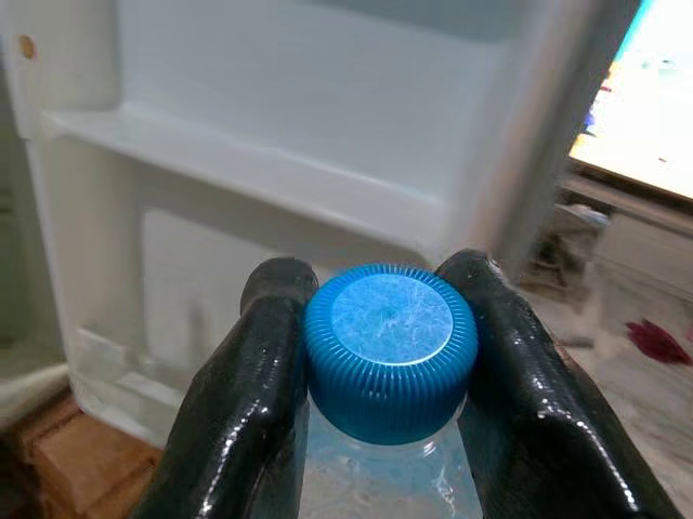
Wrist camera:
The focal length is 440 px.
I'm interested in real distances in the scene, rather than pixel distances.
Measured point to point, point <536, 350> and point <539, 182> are 0.254 m apart.
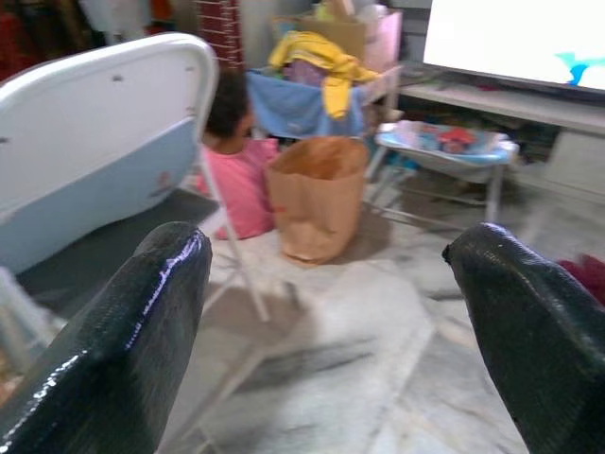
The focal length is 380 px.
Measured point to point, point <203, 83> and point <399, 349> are 0.764 m apart.
